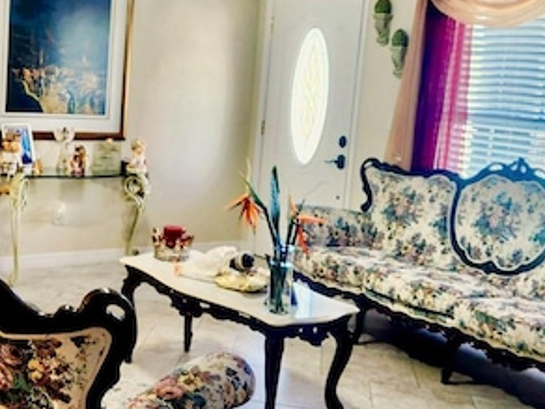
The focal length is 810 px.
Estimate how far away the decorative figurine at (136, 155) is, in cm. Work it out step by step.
Endpoints: (138, 138), (138, 175)
Physical size ≈ 26.6 cm
Size in pixels = 175 - 138 = 37 px
Distance = focal length · physical size / size in pixels = 810 · 26.6 / 37 = 582.3 cm
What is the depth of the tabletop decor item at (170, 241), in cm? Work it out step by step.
Endpoints: (152, 240), (193, 240)
Physical size ≈ 19.8 cm
Size in pixels = 193 - 152 = 41 px
Distance = focal length · physical size / size in pixels = 810 · 19.8 / 41 = 391.2 cm
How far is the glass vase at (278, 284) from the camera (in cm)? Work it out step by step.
Endpoints: (280, 247), (279, 314)
Physical size ≈ 26.7 cm
Size in pixels = √((280 - 279)² + (314 - 247)²) = 67 px
Distance = focal length · physical size / size in pixels = 810 · 26.7 / 67 = 322.8 cm
